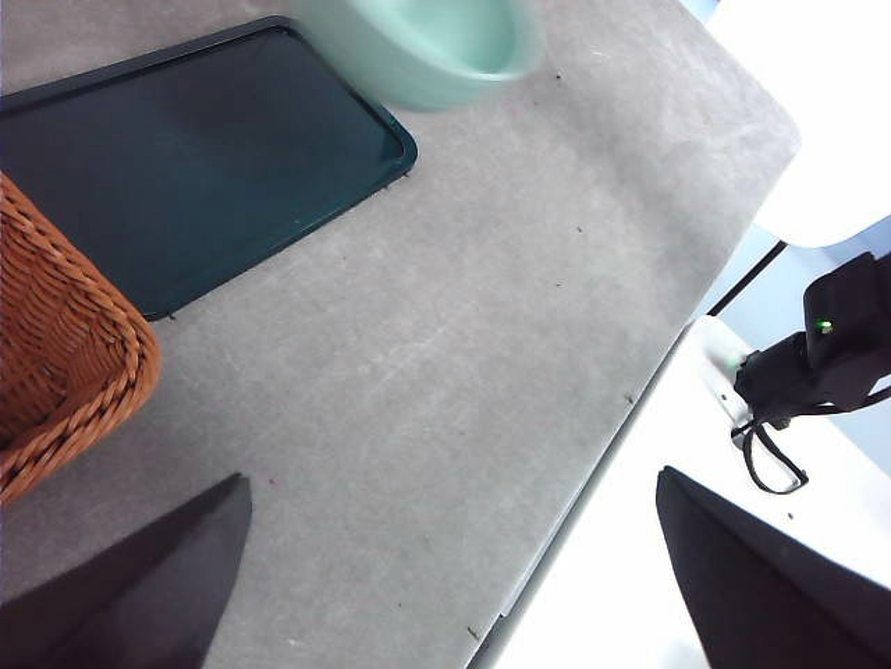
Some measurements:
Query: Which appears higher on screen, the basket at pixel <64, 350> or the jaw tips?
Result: The basket at pixel <64, 350>.
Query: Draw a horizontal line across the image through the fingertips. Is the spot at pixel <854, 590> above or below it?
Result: Below.
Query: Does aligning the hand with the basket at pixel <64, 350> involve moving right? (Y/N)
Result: N.
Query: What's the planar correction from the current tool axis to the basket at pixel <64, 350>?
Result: Left 0.189m; down 0.043m.
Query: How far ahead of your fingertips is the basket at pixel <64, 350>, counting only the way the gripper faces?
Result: 0.178m.
